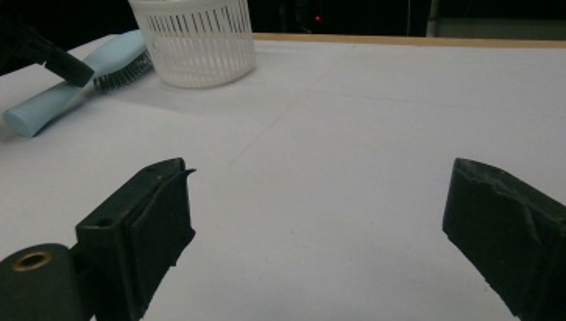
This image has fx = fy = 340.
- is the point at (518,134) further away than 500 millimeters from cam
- nope
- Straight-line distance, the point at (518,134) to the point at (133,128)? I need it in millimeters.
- 324 millimeters
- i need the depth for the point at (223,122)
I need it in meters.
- 0.312 meters
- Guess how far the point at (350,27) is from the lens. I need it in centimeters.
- 185.7 centimeters
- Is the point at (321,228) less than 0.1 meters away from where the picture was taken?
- nope
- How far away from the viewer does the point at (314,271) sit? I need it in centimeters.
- 16.9 centimeters
